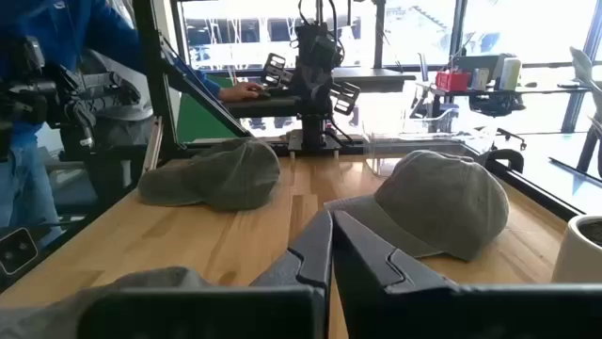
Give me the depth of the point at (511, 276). 34.2 cm
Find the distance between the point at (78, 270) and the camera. 37.1 cm
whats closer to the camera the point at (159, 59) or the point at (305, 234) The point at (305, 234)
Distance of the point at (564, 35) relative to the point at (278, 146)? 351.6 cm
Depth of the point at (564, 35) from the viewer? 287.7 cm
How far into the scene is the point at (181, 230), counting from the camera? 45.6 cm
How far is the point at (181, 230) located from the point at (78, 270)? 13.0 cm
